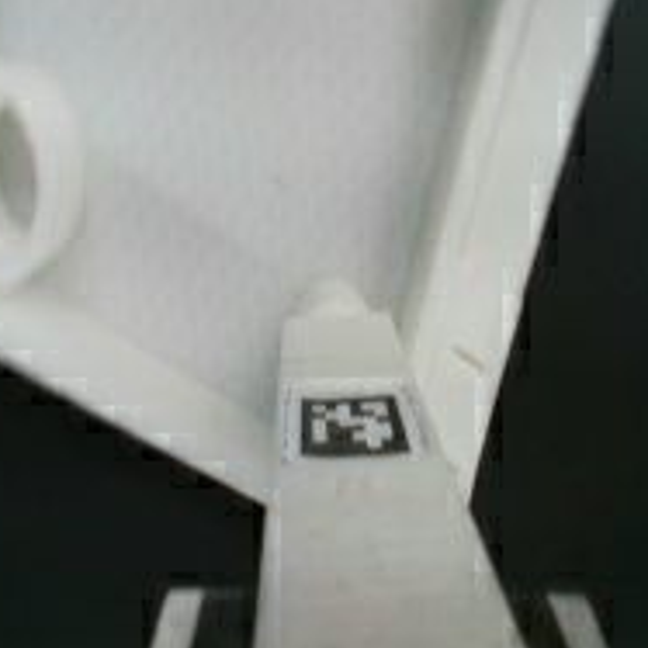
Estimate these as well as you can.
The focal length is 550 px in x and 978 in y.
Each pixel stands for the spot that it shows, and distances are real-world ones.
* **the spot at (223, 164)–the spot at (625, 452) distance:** 6 inches.
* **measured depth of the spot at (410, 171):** 7 inches.
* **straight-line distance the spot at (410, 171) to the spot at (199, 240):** 3 inches.
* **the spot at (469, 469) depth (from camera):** 7 inches.
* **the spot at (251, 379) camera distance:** 8 inches.
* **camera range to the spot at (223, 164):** 7 inches.
